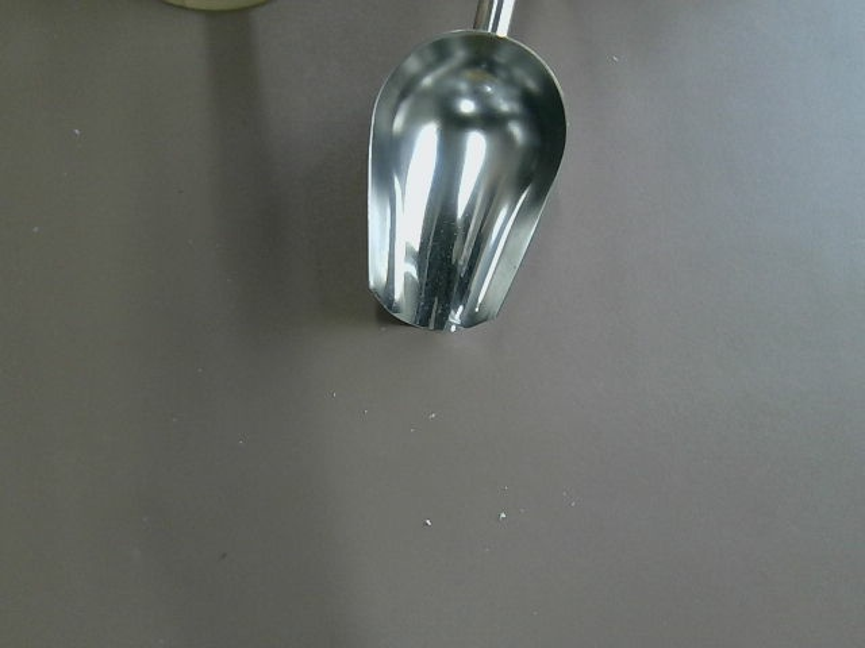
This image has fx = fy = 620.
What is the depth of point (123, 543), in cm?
32.0
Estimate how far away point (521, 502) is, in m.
0.333
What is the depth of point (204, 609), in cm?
32.0
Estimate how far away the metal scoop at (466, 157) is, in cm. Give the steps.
Real size ≈ 14.7 cm
Edge pixels: (462, 327), (470, 30)
Apparent size = √((470 - 462)² + (327 - 30)²) = 297 px
Distance = focal length × real size / apparent size = 620 × 14.7 / 297 = 30.7 cm
